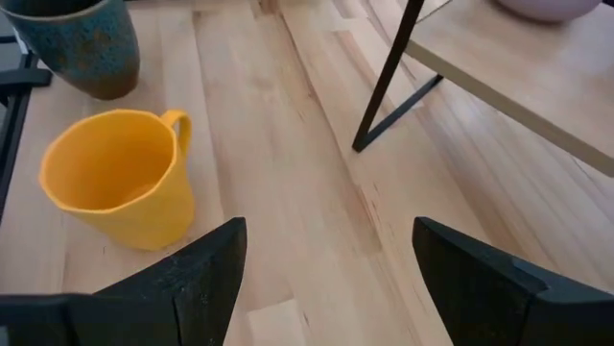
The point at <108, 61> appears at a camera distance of 32.0 cm.
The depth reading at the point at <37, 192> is 29.9 cm.
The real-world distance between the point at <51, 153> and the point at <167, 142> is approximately 7.5 cm.
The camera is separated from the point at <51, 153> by 21.3 cm.
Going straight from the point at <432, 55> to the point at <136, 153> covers 25.4 cm.
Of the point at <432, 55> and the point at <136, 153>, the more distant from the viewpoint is the point at <136, 153>.
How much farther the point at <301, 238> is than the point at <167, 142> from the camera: 5.0 cm.
